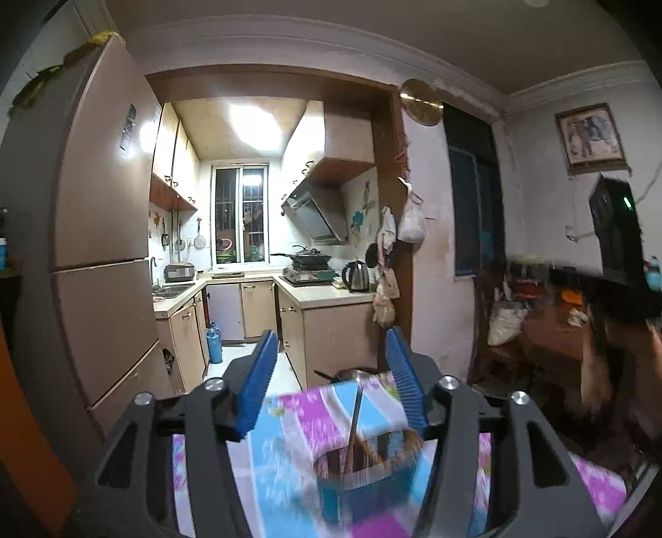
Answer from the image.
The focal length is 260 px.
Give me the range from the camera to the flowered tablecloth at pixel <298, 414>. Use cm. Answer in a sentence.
The flowered tablecloth at pixel <298, 414> lies at roughly 54.3 centimetres from the camera.
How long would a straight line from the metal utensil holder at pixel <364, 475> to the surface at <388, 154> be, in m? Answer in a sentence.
Measured point to point, the metal utensil holder at pixel <364, 475> and the surface at <388, 154> are 1.555 metres apart.
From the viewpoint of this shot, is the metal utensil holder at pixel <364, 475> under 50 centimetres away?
yes
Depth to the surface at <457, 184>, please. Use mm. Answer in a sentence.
The estimated depth of the surface at <457, 184> from the camera is 1558 millimetres.
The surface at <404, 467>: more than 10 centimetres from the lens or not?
yes
